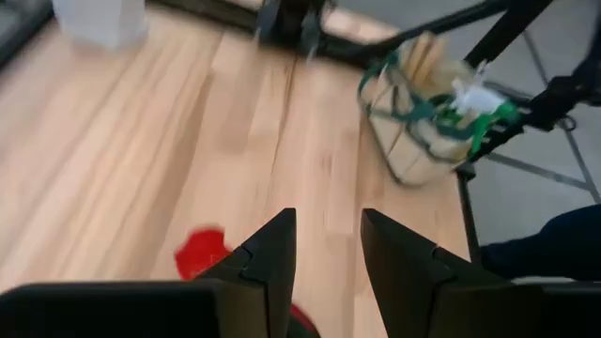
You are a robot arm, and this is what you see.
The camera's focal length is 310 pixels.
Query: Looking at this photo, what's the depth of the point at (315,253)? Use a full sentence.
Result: The camera sees the point at (315,253) at a depth of 41.2 centimetres.
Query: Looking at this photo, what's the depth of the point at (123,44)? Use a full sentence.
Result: The camera sees the point at (123,44) at a depth of 48.4 centimetres.
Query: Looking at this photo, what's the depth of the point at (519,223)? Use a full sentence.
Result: The camera sees the point at (519,223) at a depth of 171.9 centimetres.
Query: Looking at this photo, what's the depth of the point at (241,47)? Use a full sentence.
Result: The camera sees the point at (241,47) at a depth of 56.6 centimetres.
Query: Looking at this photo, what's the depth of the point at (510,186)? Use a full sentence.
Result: The camera sees the point at (510,186) at a depth of 184.5 centimetres.
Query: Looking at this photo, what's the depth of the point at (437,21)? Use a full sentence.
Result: The camera sees the point at (437,21) at a depth of 52.9 centimetres.
